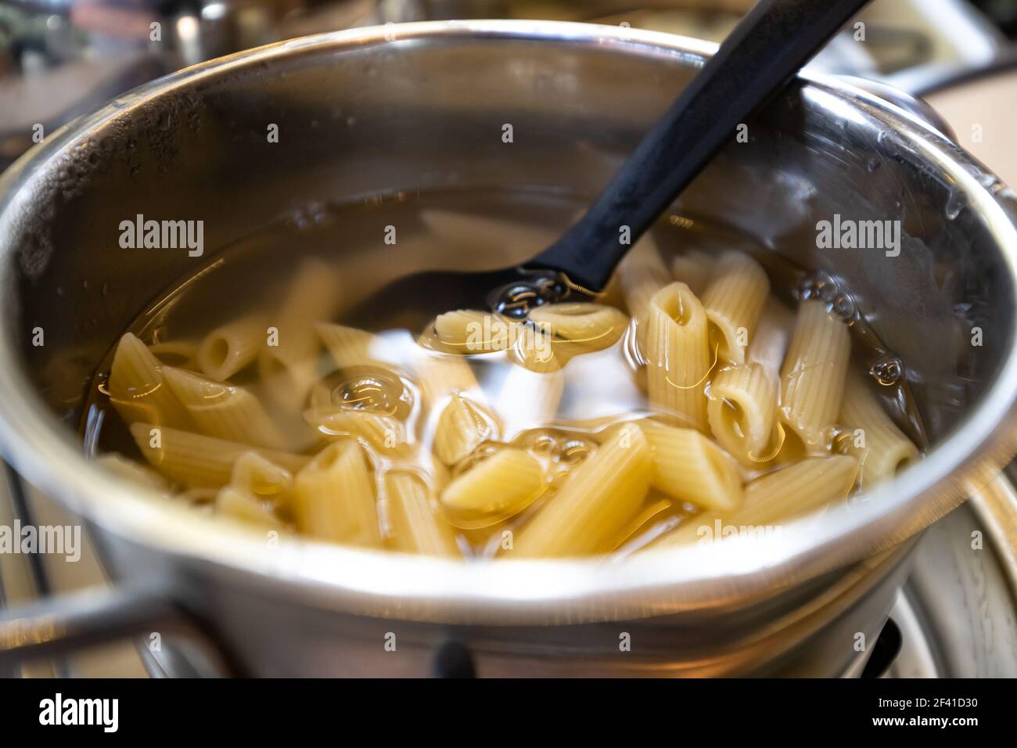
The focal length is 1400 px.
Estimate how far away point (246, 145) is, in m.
0.345
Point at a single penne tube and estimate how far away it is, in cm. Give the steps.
Pixel: (774, 500)
Edge pixels: (654, 547), (857, 465)
Apparent span = sqrt((857 - 654)^2 + (547 - 465)^2) = 219 px
Actual span ≈ 4.5 cm
Depth = focal length * actual span / apparent span = 1400 * 4.5 / 219 = 28.8 cm
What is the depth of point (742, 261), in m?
0.354
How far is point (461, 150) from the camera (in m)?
0.371
